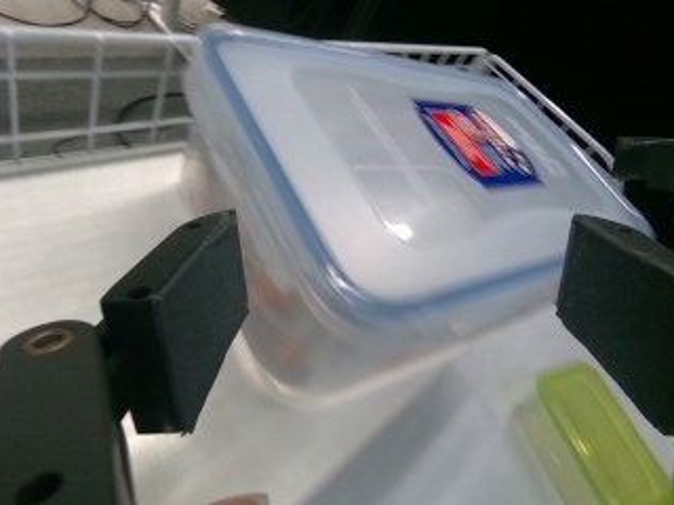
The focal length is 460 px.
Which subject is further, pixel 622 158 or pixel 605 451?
pixel 605 451

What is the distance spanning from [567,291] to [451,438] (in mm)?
356

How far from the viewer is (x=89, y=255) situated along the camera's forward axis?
38.2cm

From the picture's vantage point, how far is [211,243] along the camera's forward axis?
0.094 meters

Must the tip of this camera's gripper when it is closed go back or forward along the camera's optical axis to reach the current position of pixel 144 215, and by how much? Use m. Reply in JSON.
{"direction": "forward", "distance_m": 0.321}

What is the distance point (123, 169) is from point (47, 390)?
17.15 inches

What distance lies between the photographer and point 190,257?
8.6 cm

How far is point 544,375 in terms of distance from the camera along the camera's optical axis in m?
0.444

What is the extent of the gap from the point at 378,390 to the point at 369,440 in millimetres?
42

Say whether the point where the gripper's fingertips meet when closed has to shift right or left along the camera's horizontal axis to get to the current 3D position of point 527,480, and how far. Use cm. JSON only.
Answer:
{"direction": "right", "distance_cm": 16.8}

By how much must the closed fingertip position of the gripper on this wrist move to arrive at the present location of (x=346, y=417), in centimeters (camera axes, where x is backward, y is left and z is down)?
(-26.6, 0.5, 13.9)

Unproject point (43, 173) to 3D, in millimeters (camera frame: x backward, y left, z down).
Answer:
(-415, 253, -68)

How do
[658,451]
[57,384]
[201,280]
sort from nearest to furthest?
[57,384]
[201,280]
[658,451]

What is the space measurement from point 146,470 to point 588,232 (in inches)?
11.77

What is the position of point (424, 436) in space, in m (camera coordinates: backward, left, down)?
(-0.406, -0.079, 0.166)

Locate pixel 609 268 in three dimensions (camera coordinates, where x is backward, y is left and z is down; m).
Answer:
(-0.088, -0.055, 0.003)

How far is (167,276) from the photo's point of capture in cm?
7.9

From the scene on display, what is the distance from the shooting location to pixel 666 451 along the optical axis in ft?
1.679

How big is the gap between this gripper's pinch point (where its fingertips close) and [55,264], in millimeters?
345

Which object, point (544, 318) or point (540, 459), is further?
point (544, 318)

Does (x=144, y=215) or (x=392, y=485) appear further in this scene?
(x=144, y=215)

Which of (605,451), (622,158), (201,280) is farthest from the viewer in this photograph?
(605,451)

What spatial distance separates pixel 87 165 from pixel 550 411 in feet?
1.614

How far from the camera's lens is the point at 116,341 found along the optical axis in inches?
2.97

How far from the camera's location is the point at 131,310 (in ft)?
0.240

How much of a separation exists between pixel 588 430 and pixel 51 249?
50.4cm

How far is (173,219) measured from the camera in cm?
43.8
